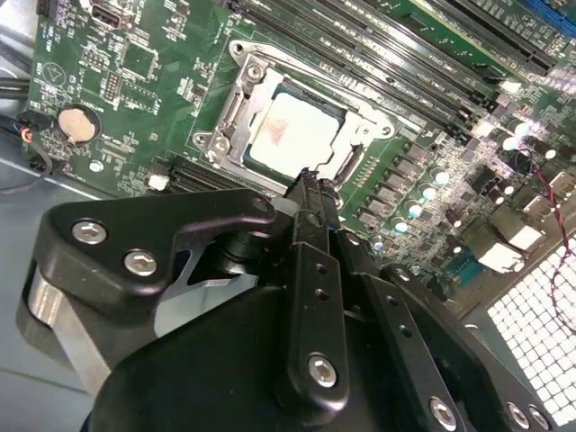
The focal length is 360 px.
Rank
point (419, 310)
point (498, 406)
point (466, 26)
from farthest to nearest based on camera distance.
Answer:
point (466, 26) → point (419, 310) → point (498, 406)

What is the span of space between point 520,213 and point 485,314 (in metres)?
0.069

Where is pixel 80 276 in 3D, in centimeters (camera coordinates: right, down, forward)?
(-3.8, 1.1, 6.5)

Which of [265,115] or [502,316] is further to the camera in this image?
[502,316]

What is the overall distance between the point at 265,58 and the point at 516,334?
8.35 inches

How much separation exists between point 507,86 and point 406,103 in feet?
0.160

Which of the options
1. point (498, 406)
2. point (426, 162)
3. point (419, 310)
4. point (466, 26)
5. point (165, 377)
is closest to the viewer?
point (165, 377)

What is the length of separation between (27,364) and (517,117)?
0.267m

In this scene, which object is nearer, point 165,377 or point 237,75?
point 165,377

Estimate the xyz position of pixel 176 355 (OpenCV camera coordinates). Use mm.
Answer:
(-19, 24, 60)

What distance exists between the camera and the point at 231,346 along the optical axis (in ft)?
0.220

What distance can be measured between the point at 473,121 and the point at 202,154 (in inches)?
6.06

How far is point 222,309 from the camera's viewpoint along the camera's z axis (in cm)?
7.5

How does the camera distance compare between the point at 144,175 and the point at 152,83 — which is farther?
the point at 144,175

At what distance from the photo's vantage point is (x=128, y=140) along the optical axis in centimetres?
21.2

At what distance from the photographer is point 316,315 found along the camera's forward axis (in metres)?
0.074

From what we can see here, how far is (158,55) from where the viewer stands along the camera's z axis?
0.614 feet

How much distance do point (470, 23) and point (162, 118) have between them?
0.552 ft

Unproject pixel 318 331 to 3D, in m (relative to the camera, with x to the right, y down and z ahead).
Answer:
(0.006, 0.023, 0.070)

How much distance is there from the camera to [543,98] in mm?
197

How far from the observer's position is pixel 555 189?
8.26 inches

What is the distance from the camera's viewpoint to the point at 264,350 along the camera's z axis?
0.227 feet

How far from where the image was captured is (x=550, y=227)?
0.703ft
